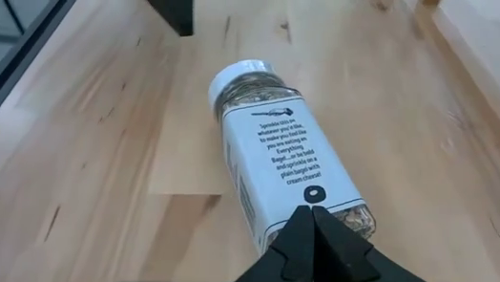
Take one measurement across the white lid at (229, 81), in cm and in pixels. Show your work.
Real span ≈ 3.3 cm
Edges: (209, 94), (265, 61)
Apparent span = √((265 - 209)² + (94 - 61)²) = 65 px
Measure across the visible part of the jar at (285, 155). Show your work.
Real span ≈ 4.2 cm
Edges: (231, 175), (327, 141)
Apparent span = √((327 - 231)² + (175 - 141)²) = 102 px
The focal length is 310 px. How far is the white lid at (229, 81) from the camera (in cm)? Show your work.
Distance from the camera = focal length × real span / apparent span = 310 × 3.3 / 65 = 15.7 cm
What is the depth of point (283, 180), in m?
0.114
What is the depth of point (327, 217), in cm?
9.5
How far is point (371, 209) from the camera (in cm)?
13.7
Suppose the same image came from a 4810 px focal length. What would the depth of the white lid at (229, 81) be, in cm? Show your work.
Distance from the camera = focal length × real span / apparent span = 4810 × 3.3 / 65 = 244.2 cm
